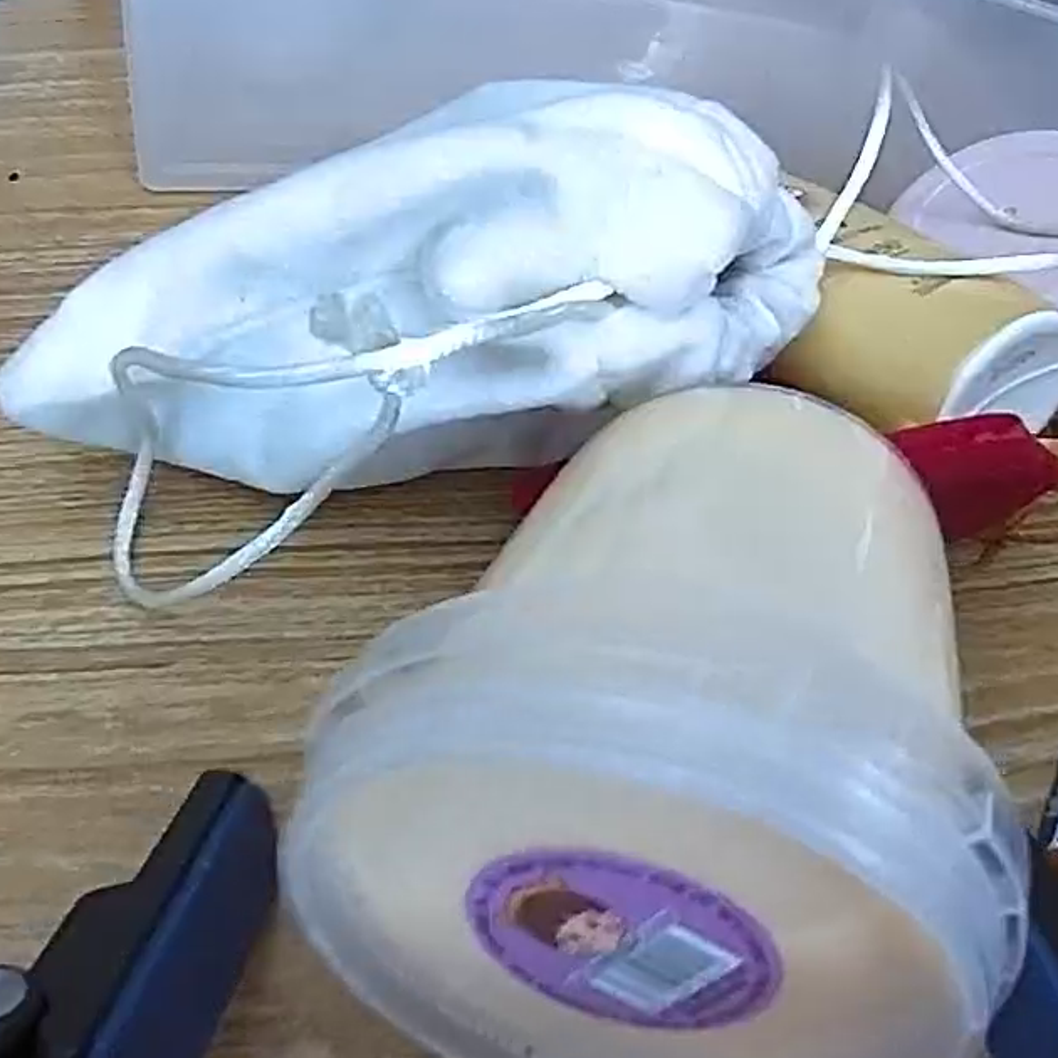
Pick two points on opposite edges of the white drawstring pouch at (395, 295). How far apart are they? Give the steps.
Actual span ≈ 4.6 cm
Edge pixels: (337, 153), (467, 469)
Span in pixels = √((467 - 337)² + (469 - 153)²) = 342 px
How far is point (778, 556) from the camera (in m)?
0.094
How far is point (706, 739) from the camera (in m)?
0.071
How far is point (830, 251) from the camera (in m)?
0.155
